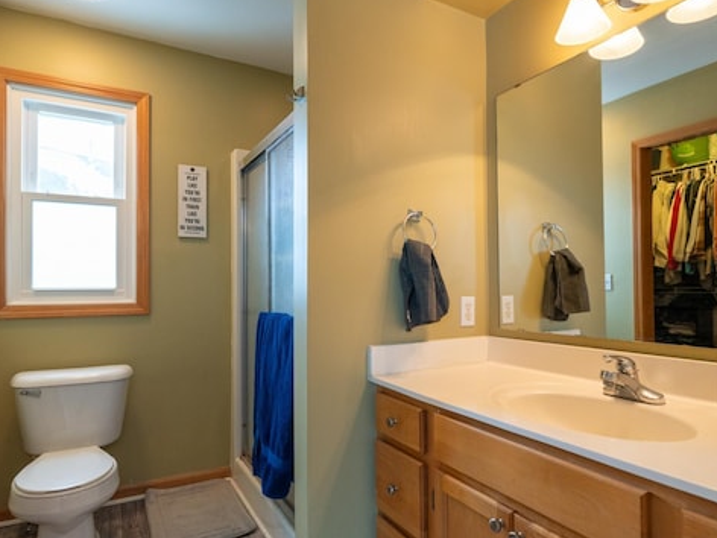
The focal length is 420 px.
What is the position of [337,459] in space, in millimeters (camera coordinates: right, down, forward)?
(-71, 656, 1429)

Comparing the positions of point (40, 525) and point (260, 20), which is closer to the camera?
point (40, 525)

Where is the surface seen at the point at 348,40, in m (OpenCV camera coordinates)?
(-0.04, -0.79, 1.49)

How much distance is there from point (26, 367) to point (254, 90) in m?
2.00

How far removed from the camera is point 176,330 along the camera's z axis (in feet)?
8.00

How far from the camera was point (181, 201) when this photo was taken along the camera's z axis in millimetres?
2465

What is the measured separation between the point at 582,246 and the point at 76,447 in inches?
94.3

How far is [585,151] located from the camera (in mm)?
1503

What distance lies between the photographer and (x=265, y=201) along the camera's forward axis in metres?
2.26

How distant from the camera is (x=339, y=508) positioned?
4.68 ft

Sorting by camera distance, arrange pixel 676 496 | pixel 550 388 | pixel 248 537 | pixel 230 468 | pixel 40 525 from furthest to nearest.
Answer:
pixel 230 468
pixel 248 537
pixel 40 525
pixel 550 388
pixel 676 496

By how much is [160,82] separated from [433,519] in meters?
2.58

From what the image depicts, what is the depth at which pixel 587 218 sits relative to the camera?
1.48 m

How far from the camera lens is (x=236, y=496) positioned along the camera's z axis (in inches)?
91.2

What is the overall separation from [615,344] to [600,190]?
51 centimetres

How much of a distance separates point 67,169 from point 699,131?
2.74 metres

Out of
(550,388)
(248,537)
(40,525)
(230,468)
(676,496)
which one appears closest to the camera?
(676,496)

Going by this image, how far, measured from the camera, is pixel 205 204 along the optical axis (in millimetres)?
2526

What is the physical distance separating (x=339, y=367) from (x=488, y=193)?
37.2 inches

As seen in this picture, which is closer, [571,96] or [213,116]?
[571,96]

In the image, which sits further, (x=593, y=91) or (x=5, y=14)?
(x=5, y=14)

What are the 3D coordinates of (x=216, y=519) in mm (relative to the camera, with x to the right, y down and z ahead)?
(-718, 1264, 2087)

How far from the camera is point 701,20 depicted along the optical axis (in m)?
1.19
